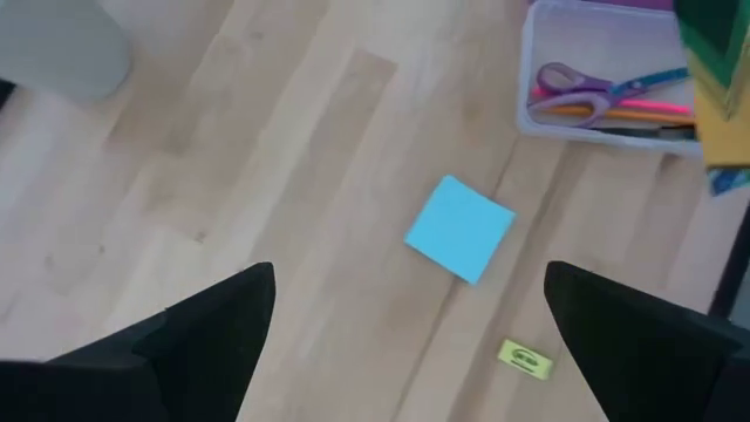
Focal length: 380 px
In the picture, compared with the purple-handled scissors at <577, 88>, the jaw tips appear lower.
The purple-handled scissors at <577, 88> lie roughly 35 cm from the fingertips.
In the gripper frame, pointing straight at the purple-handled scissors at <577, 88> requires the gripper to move up.
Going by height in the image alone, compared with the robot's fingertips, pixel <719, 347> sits lower.
